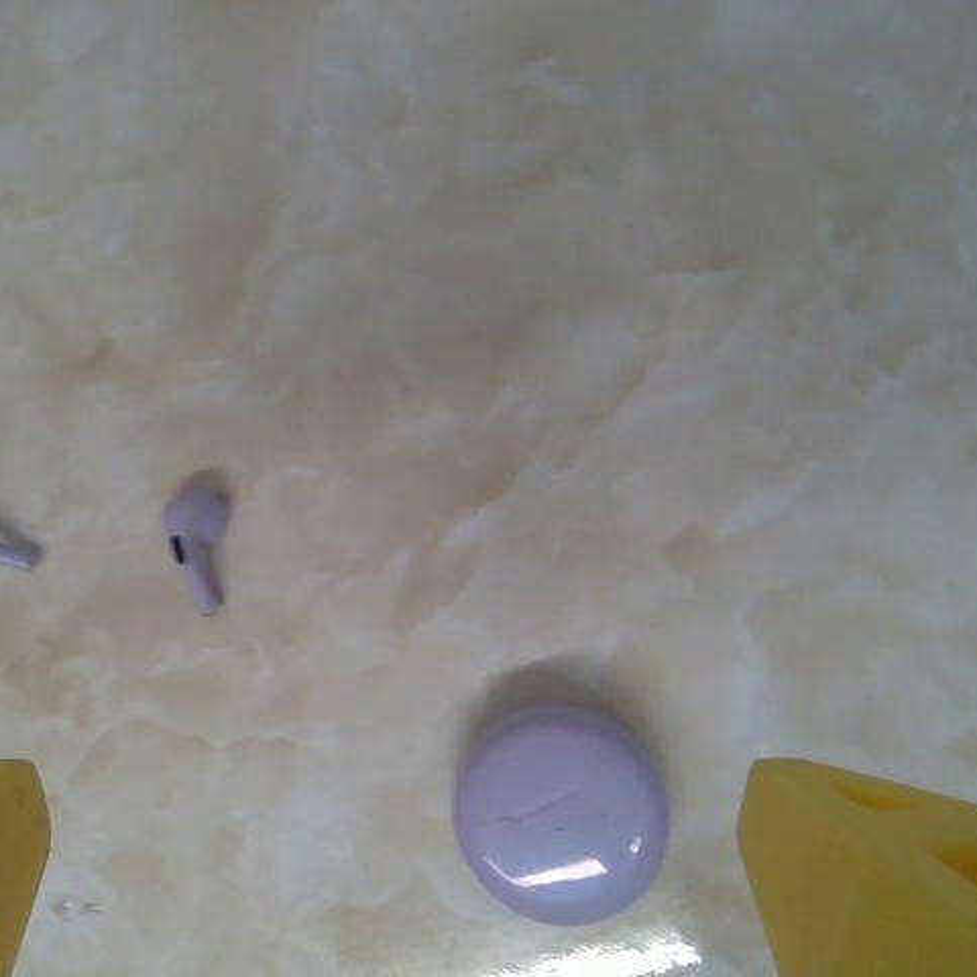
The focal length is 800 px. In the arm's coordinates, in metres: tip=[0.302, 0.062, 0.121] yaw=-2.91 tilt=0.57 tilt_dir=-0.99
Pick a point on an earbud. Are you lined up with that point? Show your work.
Earbud: at (196, 518)
Where the gripper would land: (484, 671)
Error right in the picture ≈ -0.073 m
Error up in the picture ≈ 0.039 m
Picture right, in the arm's axes = (cos(yaw), sin(yaw)) = (cos(-2.91), sin(-2.91)) = (-0.973, -0.230)
Picture up, in the arm's axes = (-sin(yaw), cos(yaw)) = (0.230, -0.973)
Move = error right * picture right + error up * picture up = -0.073 * (-0.973, -0.230) + 0.039 * (0.230, -0.973) = (0.080, -0.021) m
Goal = tip + move = (0.302, 0.062) + (0.080, -0.021) = (0.382, 0.041) m
Length of the move = sqrt(0.080^2 + (-0.021)^2) = 0.083 m
Lined up (within 0.02 m)? 0.083 >= 0.02, so no
